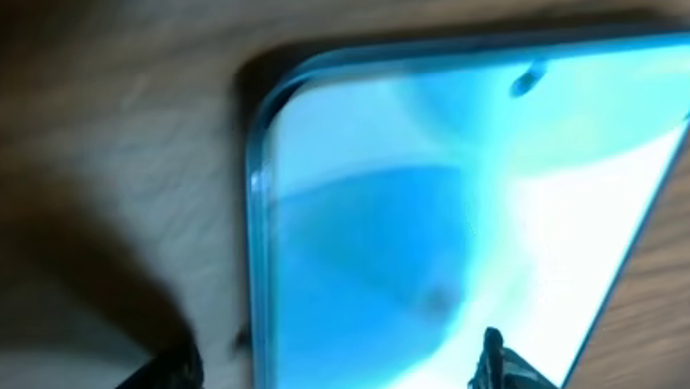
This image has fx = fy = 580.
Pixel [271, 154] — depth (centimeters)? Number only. 7.2
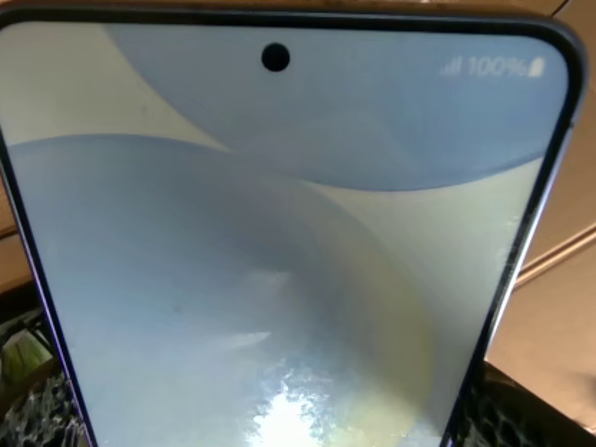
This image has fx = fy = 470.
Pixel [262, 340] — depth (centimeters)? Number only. 8.1
